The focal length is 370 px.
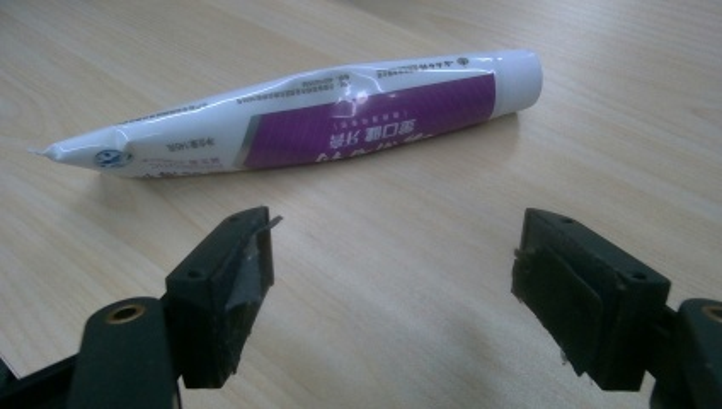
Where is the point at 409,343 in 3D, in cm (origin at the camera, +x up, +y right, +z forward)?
(-4.7, 1.7, 12.6)

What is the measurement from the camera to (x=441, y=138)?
174 mm

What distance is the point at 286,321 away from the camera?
0.131 meters

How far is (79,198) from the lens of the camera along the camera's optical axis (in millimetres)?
161

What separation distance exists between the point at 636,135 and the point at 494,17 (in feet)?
0.356

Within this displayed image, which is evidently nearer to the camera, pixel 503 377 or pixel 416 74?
pixel 503 377

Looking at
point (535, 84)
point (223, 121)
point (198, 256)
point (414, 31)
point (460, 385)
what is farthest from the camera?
point (414, 31)

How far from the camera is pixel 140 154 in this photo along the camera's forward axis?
0.136m

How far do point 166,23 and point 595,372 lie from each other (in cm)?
27.6

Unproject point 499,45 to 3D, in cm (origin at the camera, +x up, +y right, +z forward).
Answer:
(9.2, 8.1, 21.1)

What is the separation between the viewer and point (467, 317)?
13.0cm

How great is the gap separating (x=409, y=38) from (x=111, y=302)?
198 millimetres

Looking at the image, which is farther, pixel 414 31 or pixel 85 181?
pixel 414 31

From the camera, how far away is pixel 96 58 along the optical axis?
215 millimetres

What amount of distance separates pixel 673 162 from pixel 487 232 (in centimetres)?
9.5

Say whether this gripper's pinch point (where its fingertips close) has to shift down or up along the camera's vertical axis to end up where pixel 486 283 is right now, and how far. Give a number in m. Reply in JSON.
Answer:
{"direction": "down", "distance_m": 0.021}

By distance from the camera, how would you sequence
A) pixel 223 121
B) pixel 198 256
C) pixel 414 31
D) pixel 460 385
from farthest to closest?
pixel 414 31 → pixel 223 121 → pixel 460 385 → pixel 198 256

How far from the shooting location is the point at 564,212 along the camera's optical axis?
15.2 centimetres

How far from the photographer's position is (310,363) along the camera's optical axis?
123 mm

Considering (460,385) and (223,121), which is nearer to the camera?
(460,385)

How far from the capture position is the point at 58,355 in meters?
0.126

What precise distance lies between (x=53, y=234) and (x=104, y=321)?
0.123 meters

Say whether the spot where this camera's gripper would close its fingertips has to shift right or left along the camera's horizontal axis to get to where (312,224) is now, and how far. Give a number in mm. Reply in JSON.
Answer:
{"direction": "left", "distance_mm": 28}

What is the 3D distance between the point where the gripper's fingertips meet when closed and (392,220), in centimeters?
4.0

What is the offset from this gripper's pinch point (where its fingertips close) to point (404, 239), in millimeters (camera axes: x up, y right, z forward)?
(-5, 9, 35)

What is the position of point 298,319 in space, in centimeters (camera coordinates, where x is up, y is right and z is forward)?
(-4.0, -2.1, 13.1)

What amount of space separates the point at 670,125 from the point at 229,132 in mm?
201
